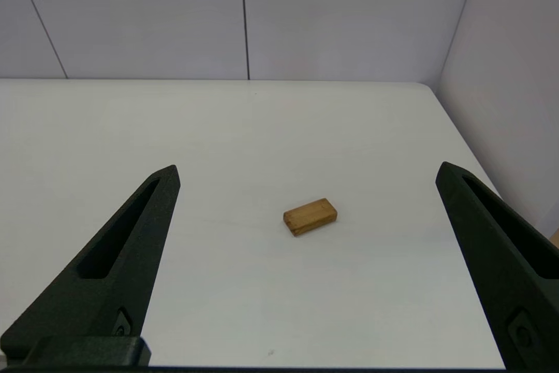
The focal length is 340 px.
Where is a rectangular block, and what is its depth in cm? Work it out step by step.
Location: (315, 214)
Opposite edges: (287, 225), (333, 207)
Apparent size = √((333 - 287)² + (225 - 207)²) = 49 px
Actual size ≈ 6.2 cm
Depth = focal length · actual size / apparent size = 340 · 6.2 / 49 = 43.0 cm
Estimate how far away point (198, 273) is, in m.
0.361
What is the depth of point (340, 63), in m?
0.689
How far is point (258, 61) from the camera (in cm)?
69.2
